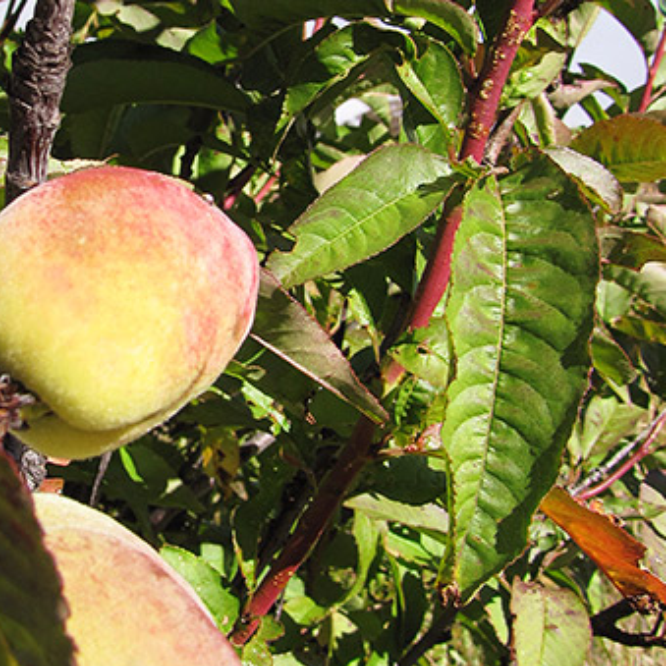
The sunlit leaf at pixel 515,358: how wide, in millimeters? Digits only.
26

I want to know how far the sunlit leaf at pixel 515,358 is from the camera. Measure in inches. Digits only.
11.4

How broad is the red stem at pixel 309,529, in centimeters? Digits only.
0.6

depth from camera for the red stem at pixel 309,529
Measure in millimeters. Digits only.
354

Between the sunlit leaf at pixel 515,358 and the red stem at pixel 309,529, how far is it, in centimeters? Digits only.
8.2

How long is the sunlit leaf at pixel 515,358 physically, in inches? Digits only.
3.4

